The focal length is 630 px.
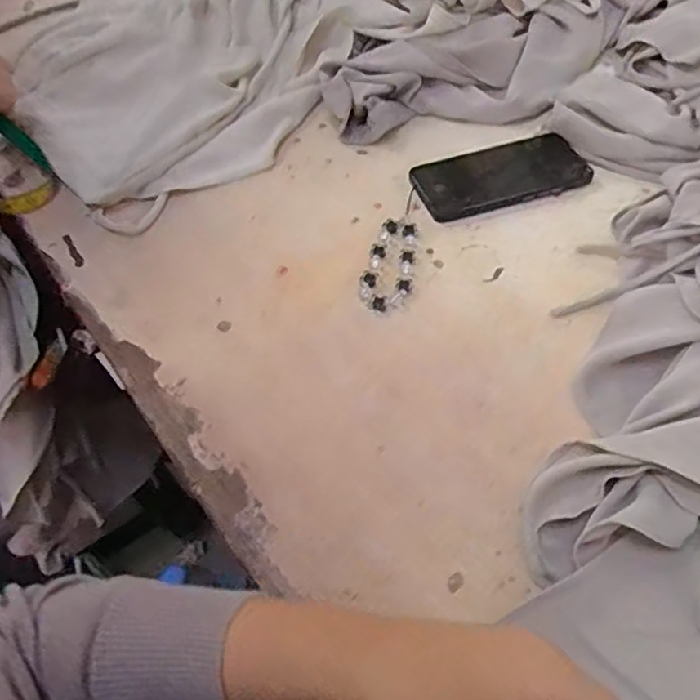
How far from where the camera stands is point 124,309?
1.742 feet

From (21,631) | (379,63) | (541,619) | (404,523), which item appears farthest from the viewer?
(379,63)

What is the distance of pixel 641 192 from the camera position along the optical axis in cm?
58.2

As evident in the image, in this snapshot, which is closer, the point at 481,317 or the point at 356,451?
the point at 356,451

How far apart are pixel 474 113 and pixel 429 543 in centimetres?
46.5

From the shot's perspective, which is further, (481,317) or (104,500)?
(104,500)

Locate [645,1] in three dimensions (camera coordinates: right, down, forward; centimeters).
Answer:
(35.5, -41.9, 75.2)

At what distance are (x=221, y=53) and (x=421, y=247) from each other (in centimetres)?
37.7

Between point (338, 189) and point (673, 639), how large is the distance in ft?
1.48

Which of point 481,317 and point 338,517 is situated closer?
point 338,517

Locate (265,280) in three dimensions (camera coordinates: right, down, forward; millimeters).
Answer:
(-72, -60, 539)

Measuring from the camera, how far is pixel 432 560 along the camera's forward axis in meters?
0.39

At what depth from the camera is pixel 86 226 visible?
0.58 meters

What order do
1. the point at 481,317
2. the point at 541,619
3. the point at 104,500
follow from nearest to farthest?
the point at 541,619, the point at 481,317, the point at 104,500

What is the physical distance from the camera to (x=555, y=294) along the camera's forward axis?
519mm

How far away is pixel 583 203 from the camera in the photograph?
578mm

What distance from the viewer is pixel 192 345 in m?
0.50

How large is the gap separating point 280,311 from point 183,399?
0.11 metres

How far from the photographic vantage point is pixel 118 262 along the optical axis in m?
0.56

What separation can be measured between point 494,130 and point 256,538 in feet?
1.56

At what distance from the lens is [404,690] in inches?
9.69

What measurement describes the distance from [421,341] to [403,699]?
0.29m

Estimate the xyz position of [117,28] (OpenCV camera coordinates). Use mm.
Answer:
(-281, -387, 754)
